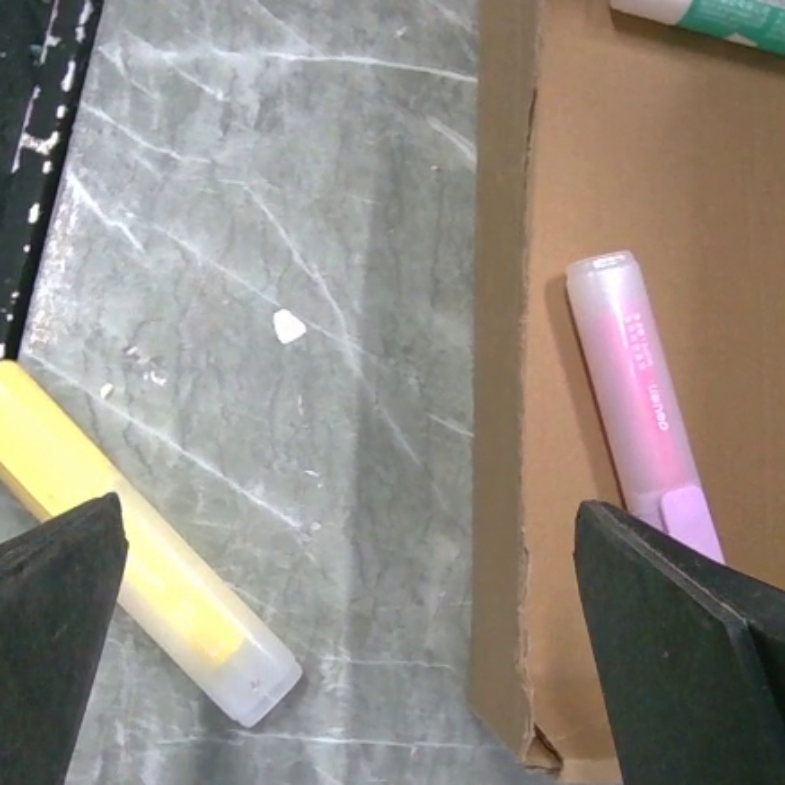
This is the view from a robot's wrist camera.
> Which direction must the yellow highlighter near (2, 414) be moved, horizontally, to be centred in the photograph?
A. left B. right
B
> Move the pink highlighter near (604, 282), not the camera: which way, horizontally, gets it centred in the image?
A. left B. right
A
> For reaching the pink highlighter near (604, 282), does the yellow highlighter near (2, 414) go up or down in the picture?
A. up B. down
A
